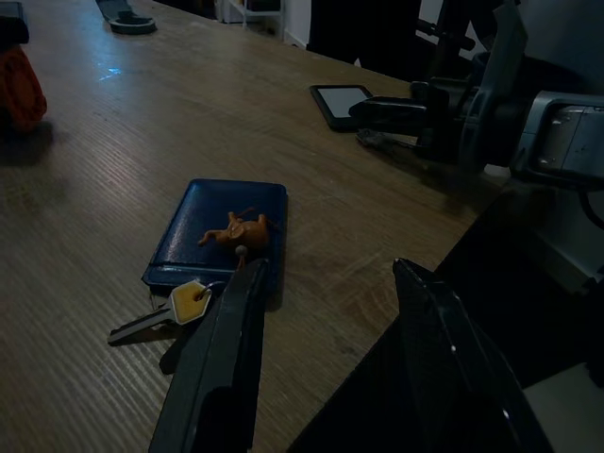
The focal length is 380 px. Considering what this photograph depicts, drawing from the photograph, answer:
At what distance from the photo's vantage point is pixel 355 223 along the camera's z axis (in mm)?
265

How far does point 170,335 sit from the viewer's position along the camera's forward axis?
0.187 m

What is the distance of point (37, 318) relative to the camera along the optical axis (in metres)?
0.189

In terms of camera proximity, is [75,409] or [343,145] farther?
[343,145]

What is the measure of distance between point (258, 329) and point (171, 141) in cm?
28.5

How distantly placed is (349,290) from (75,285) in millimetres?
152

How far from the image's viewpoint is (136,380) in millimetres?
169

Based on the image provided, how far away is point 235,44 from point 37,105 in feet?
1.082

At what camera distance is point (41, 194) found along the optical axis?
0.263 meters

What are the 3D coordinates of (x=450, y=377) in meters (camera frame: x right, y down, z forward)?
(0.028, 0.029, 0.072)

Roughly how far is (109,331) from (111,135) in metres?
0.213

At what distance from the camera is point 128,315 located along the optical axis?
19.4cm

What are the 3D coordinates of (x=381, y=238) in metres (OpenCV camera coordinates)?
(0.053, 0.007, 0.255)

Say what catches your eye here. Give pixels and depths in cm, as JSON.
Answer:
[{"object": "keys", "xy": [193, 304], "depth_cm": 18.8}, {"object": "dark blue pouch", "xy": [200, 209], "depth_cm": 24.7}]

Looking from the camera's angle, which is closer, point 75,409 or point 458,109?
point 75,409

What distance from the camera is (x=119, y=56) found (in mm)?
495

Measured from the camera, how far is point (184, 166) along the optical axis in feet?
0.996

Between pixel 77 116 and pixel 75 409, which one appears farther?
pixel 77 116
